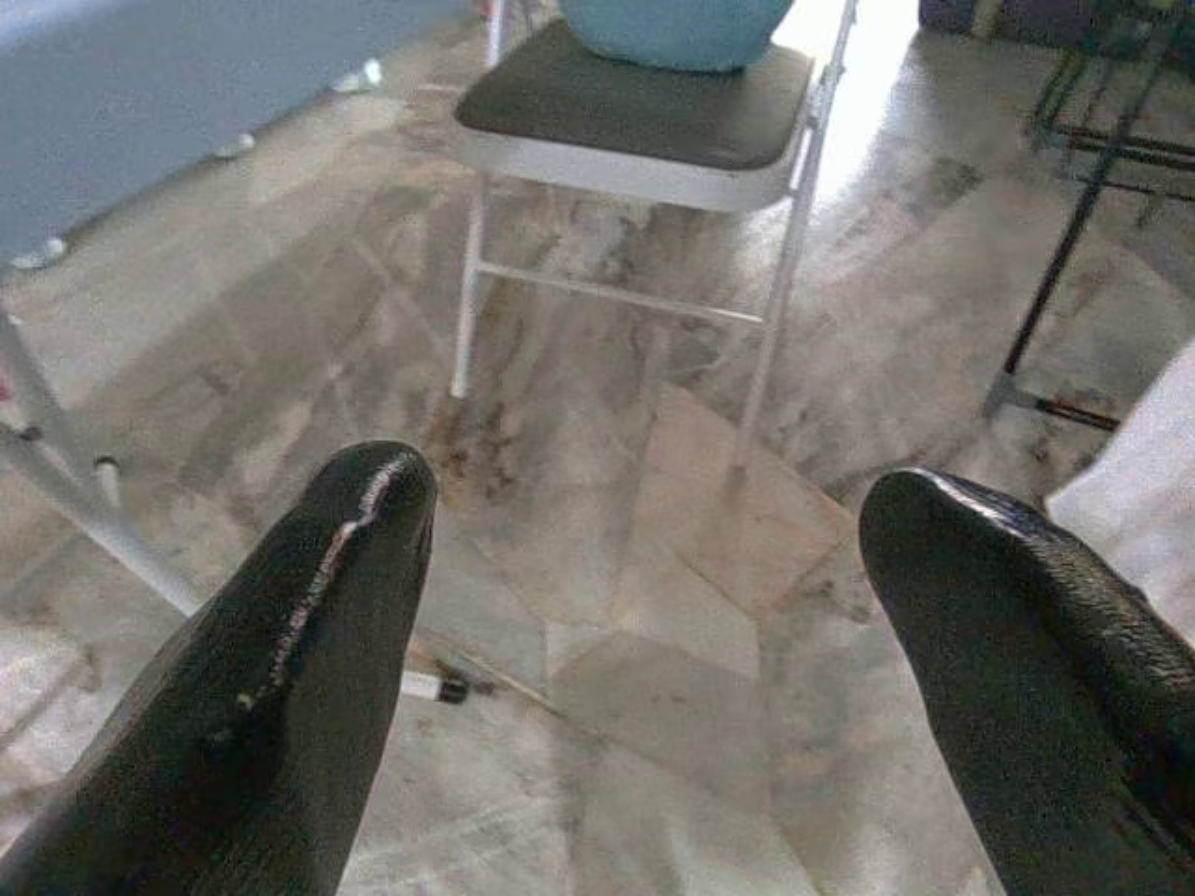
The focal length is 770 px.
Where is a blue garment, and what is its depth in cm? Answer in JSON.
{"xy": [712, 42], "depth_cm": 83.1}
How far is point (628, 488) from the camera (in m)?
0.958
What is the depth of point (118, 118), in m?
0.195
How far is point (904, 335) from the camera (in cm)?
110.5
